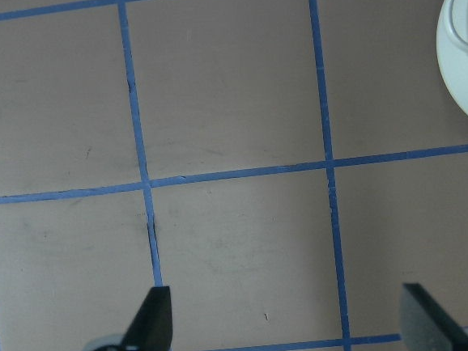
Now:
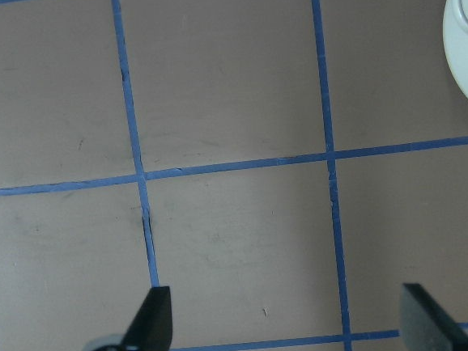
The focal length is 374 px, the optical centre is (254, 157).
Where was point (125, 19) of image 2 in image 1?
[132, 33]
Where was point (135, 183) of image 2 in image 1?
[141, 191]
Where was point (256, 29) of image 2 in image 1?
[257, 42]
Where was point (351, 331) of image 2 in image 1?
[351, 336]
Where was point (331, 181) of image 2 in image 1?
[330, 188]
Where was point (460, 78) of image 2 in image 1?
[453, 89]
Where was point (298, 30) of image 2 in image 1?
[297, 43]
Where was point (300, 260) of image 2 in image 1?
[301, 266]
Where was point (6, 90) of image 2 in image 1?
[17, 101]
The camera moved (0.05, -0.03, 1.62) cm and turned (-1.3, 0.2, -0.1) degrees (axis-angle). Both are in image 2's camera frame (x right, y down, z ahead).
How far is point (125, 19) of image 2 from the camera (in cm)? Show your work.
Match in image 1: (132, 33)
Lens distortion: small
With the camera's turn undone = (132, 33) rotated by (1.3, -0.2, 0.1) degrees = (130, 23)
Parallax in x = 130 - 125 = 5 px, too small to triangulate
Depth ≈ 45.5 cm
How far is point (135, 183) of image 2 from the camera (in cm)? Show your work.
Match in image 1: (141, 191)
Lens distortion: small
With the camera's turn undone = (141, 191) rotated by (1.3, -0.2, 0.1) degrees = (140, 182)
Parallax in x = 140 - 135 = 5 px, too small to triangulate
Depth ≈ 47.5 cm
